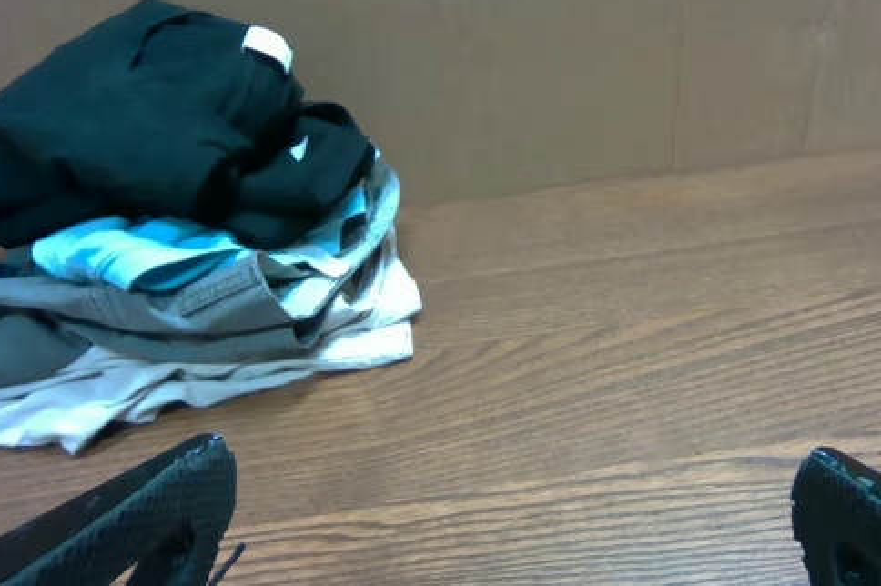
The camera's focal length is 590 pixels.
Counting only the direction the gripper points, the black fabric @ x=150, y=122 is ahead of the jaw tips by 256 millimeters.
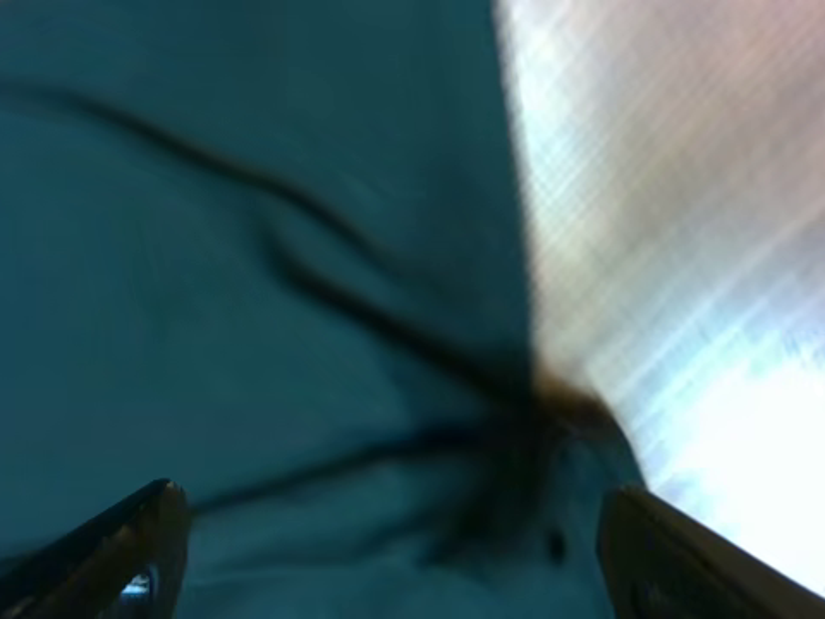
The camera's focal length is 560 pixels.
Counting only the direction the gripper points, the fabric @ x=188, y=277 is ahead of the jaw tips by 128 millimeters.
